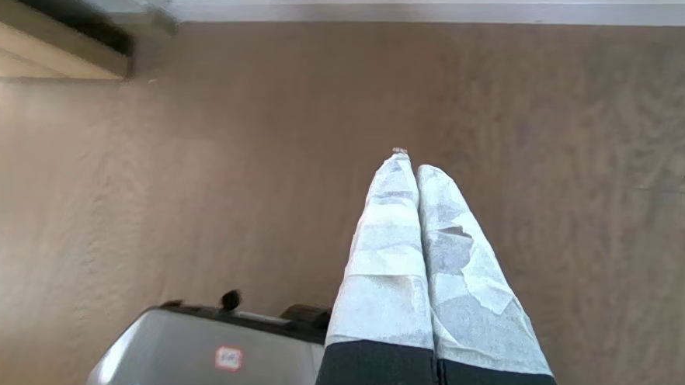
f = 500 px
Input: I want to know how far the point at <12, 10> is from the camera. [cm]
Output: Along the camera's viewing axis, the point at <12, 10> is 79.4 centimetres out.
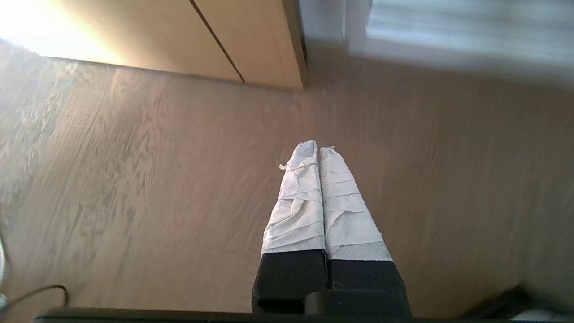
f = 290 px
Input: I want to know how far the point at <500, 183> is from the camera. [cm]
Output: Along the camera's viewing axis, the point at <500, 183> is 62.6 centimetres out.
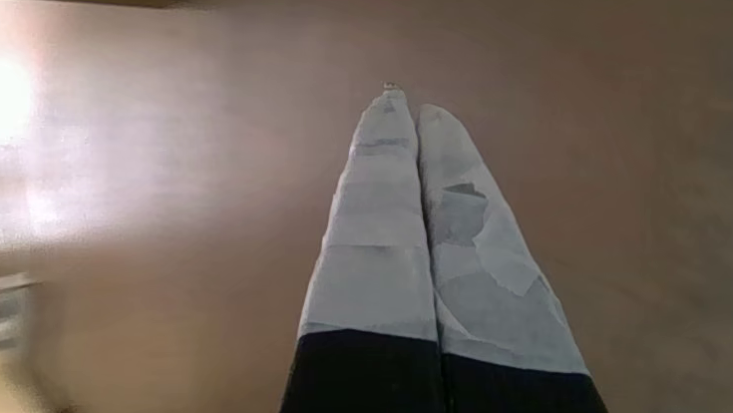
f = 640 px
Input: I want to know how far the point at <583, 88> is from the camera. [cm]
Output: Along the camera's viewing axis, the point at <583, 88> is 42.6 centimetres out.
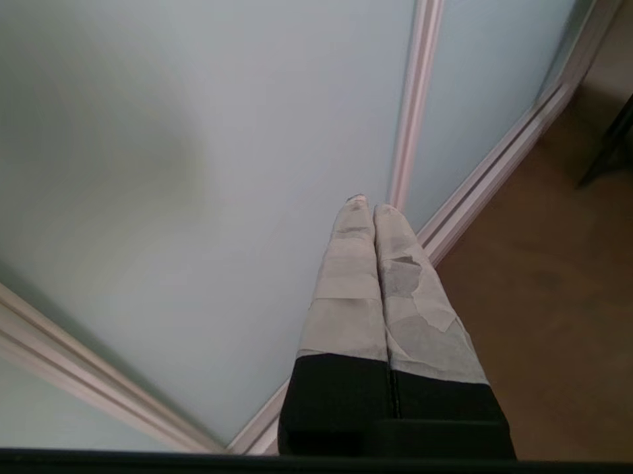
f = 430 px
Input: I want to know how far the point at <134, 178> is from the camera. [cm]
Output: Along the camera's viewing axis, the point at <134, 178> is 31.2 centimetres out.
